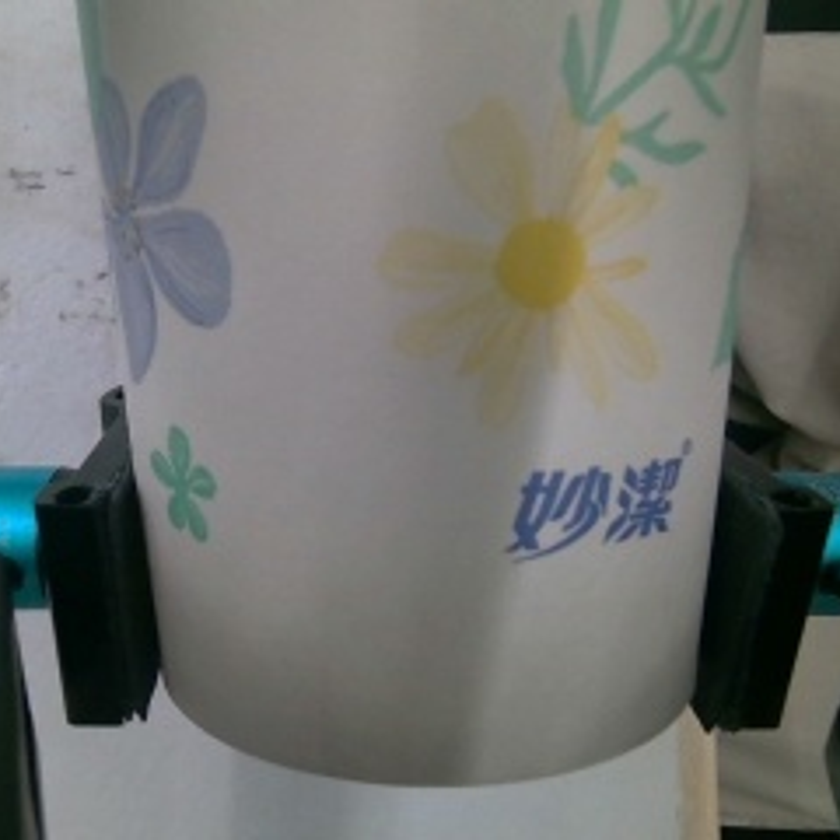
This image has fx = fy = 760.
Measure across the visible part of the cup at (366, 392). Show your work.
Real size ≈ 4.4 cm
Edge pixels: (127, 392), (726, 392)
Size in pixels = 726 - 127 = 599 px
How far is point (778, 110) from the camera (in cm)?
31.5
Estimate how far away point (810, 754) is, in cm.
32.0
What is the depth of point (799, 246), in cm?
32.4
